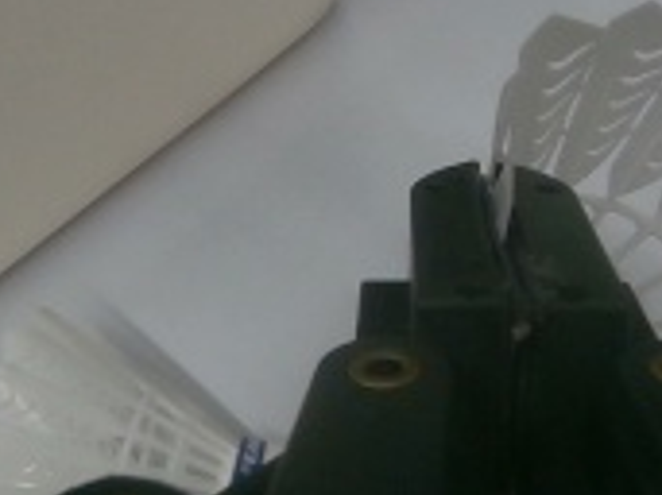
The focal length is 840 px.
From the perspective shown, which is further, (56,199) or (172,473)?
(56,199)

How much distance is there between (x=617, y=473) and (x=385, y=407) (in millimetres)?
22

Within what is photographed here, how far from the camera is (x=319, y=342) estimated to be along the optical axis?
0.24m

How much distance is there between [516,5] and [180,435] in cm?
20.4

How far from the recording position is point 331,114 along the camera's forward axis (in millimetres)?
292

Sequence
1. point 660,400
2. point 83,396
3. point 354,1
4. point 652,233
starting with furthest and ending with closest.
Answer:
point 354,1 → point 83,396 → point 652,233 → point 660,400

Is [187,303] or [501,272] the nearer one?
[501,272]

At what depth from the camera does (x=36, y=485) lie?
0.19m

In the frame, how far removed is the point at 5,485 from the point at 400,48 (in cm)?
19.6

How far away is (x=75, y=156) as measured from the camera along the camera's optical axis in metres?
0.25

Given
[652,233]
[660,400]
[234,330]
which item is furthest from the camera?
[234,330]

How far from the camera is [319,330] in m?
0.25

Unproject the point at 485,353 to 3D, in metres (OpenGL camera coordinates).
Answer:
(0.015, -0.010, -0.081)

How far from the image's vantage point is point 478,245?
0.09 m

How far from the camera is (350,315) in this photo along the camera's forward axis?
24.8 centimetres

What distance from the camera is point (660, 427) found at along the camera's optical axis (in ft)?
0.21

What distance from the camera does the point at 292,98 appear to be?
0.30m

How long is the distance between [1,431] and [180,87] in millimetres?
126

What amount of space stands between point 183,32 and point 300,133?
5.4 cm

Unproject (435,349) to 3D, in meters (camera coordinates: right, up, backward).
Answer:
(0.010, -0.009, -0.076)

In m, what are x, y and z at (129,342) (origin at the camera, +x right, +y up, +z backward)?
(-0.058, -0.027, -0.253)

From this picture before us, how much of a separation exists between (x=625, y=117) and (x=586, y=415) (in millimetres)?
99

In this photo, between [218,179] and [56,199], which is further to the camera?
[218,179]
